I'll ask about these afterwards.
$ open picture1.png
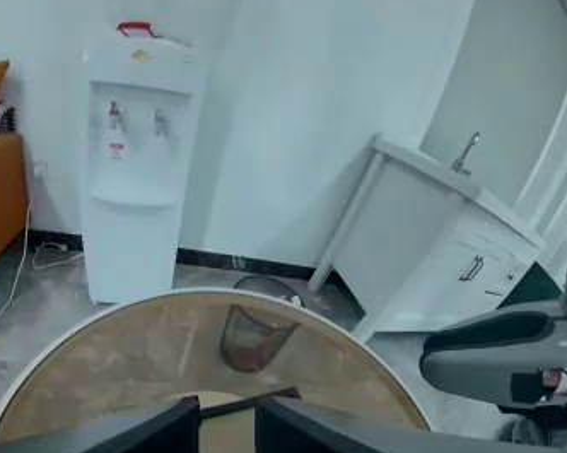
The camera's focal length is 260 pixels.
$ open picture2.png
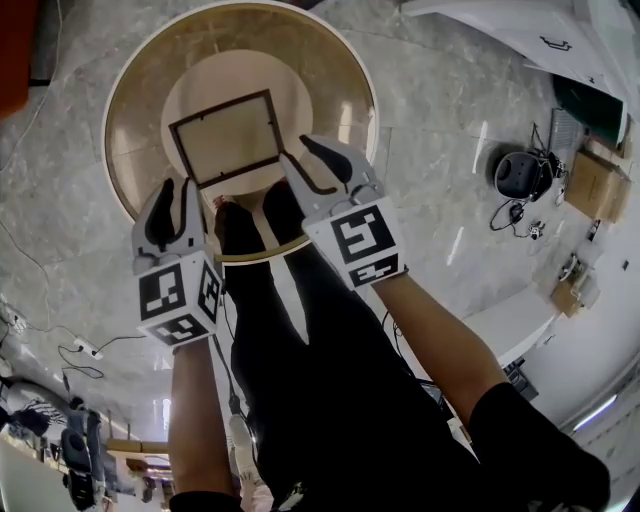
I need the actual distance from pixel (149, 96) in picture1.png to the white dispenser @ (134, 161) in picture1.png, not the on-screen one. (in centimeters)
17.4 cm
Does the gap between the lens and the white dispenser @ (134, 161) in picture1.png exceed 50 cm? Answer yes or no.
yes
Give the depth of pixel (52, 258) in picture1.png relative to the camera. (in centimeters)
83.7 cm
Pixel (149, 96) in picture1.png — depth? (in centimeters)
54.4 cm
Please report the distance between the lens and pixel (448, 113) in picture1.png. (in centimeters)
134.6 cm
